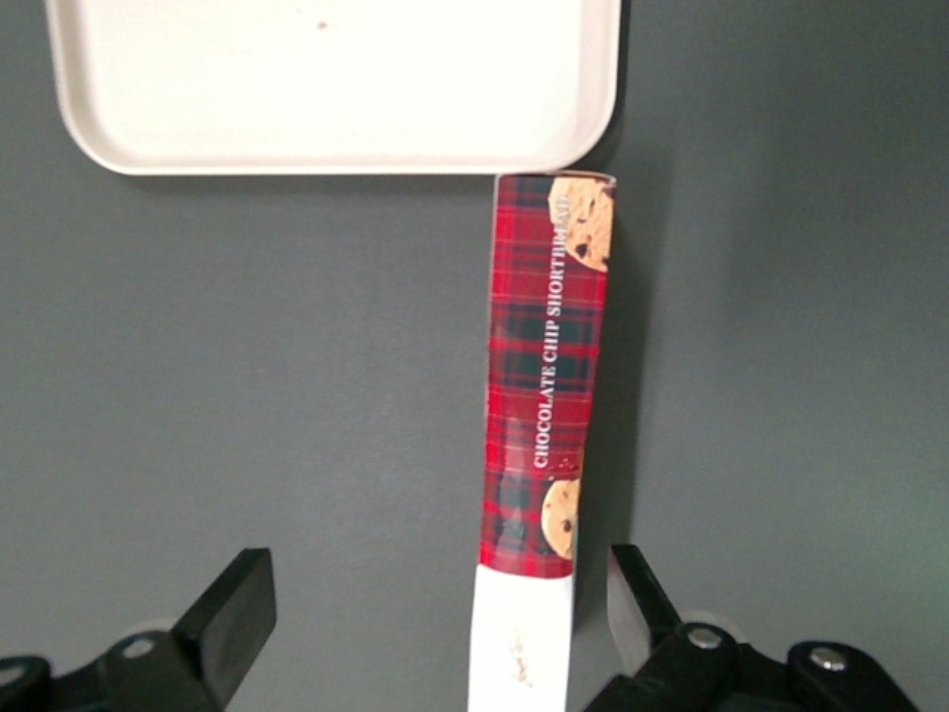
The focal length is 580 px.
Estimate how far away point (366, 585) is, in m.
0.320
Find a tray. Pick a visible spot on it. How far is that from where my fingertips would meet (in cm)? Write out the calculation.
Where the fingertips would meet: at (436, 548), depth ≈ 16.3 cm
Tray: at (172, 85), depth ≈ 28.2 cm
Ahead = object depth − fingertip depth = 28.2 − 16.3 = 11.9 cm
Right of the fingertips ≈ -13.9 cm
Down from the fingertips ≈ -19.0 cm
Straight-line distance = √(ahead² + right² + down²) = √(11.9² + (-13.9)² + (-19.0)²) = 26.4 cm
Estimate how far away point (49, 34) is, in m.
0.287
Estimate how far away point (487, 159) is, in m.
0.268
